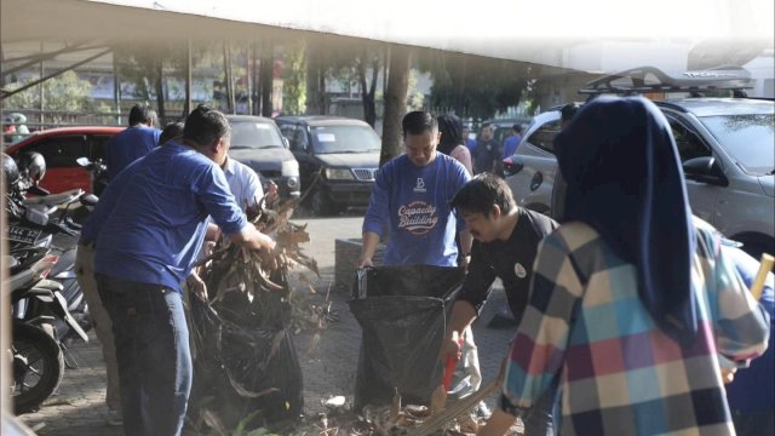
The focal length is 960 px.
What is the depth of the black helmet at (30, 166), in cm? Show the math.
Edge pixels: (32, 151), (32, 186)
Actual span ≈ 36.5 cm
Span in the image = 186 - 151 = 35 px
Distance = focal length * actual span / span in the image = 960 * 36.5 / 35 = 1001.1 cm
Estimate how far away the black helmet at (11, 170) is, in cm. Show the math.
Edge pixels: (5, 153), (10, 188)
Actual span ≈ 29.0 cm
Span in the image = sqrt((10 - 5)^2 + (188 - 153)^2) = 35 px
Distance = focal length * actual span / span in the image = 960 * 29.0 / 35 = 795.4 cm
